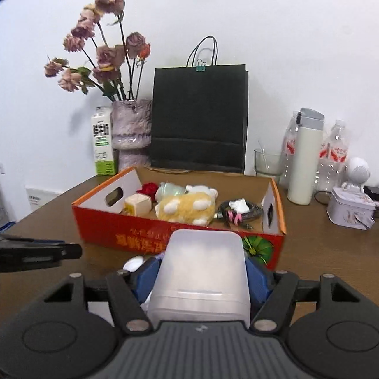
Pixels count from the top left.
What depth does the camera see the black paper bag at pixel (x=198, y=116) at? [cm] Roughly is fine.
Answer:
The black paper bag at pixel (x=198, y=116) sits about 52 cm away.
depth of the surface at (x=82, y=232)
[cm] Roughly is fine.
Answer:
That's 33 cm.
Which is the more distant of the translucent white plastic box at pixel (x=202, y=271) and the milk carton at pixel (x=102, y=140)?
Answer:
The milk carton is the farther one.
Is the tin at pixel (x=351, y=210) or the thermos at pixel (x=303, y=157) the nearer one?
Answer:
The tin, it seems.
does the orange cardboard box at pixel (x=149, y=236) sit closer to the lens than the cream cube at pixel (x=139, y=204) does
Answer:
Yes
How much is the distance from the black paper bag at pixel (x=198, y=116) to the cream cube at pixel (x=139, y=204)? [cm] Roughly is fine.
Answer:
Best guess: 26 cm.
